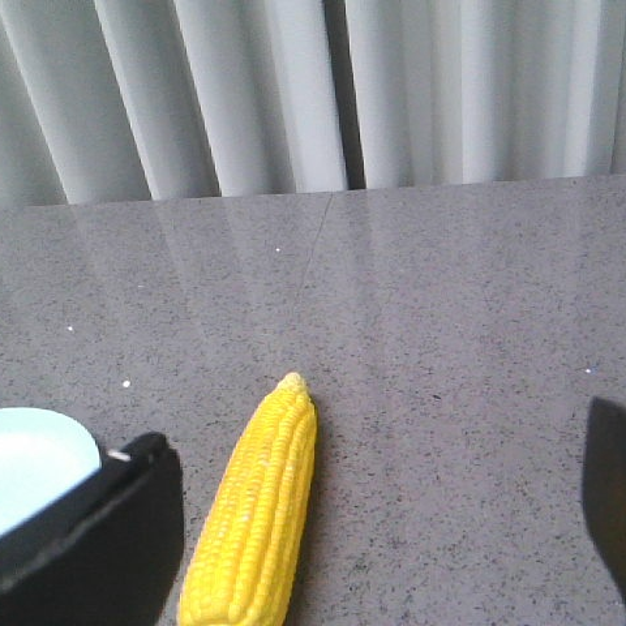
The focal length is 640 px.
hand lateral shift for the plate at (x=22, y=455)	Left by 23.3 centimeters
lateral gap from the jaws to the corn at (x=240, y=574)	Left by 6.3 centimeters
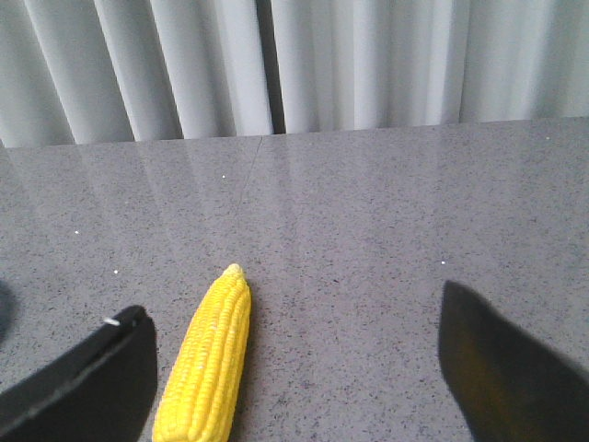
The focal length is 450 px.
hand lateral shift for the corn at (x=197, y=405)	Left by 6.3 centimeters
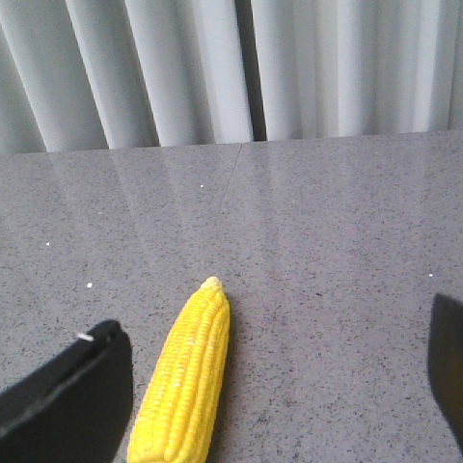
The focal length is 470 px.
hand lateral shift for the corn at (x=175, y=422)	Left by 6.3 centimeters
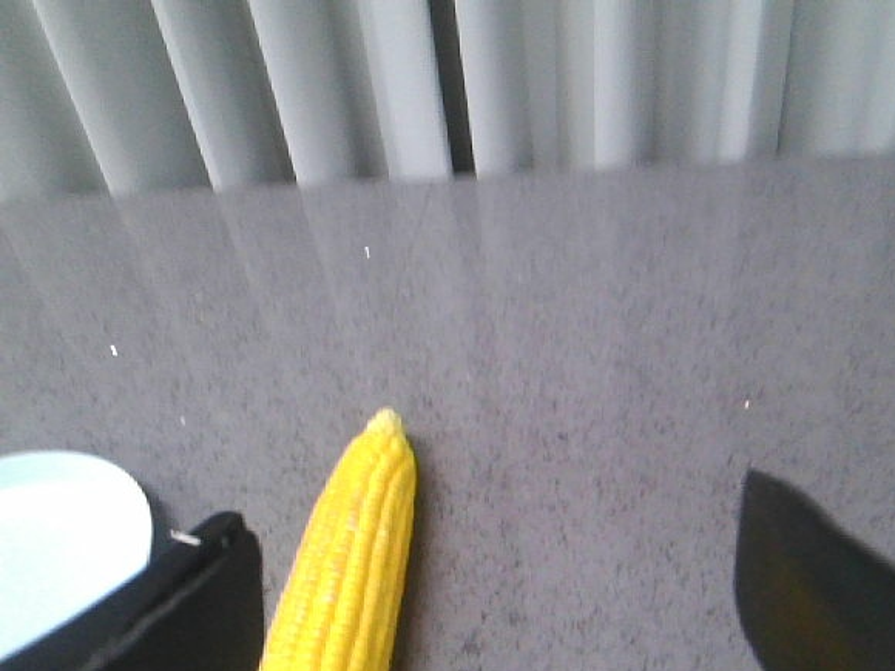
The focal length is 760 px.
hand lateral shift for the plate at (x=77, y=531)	Left by 21.9 centimeters
